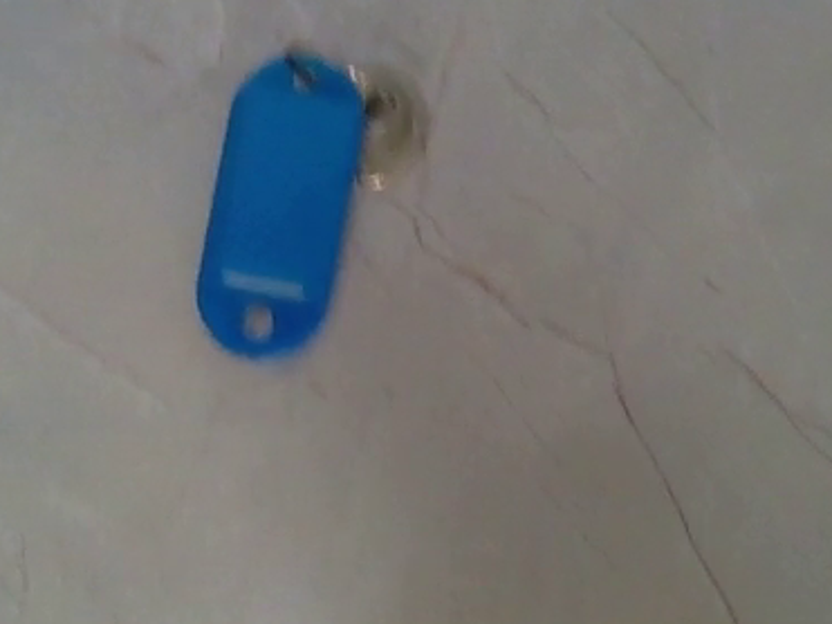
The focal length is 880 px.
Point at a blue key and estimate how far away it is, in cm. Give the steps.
Pixel: (276, 214)
Endpoints: (251, 358), (311, 56)
Size in the image = sqrt((311 - 251)^2 + (358 - 56)^2) = 308 px
Physical size ≈ 4.9 cm
Depth = focal length * physical size / size in the image = 880 * 4.9 / 308 = 14.0 cm
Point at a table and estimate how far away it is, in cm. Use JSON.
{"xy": [794, 171], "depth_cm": 12.4}
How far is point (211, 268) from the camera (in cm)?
13.9
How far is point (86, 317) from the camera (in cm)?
15.2
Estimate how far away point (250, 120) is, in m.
0.137
